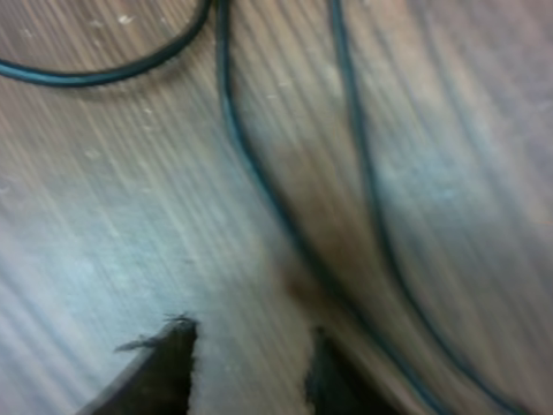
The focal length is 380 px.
Q: Report the depth value at the spot at (209, 145). Measure in centimetres.
A: Measured from the camera, the spot at (209, 145) is 12.8 cm away.
Q: Report the depth value at the spot at (39, 276). Measure in centimetres.
A: Measured from the camera, the spot at (39, 276) is 13.9 cm away.
Q: Report the depth value at the spot at (377, 357). Measure in centimetres.
A: Measured from the camera, the spot at (377, 357) is 12.8 cm away.
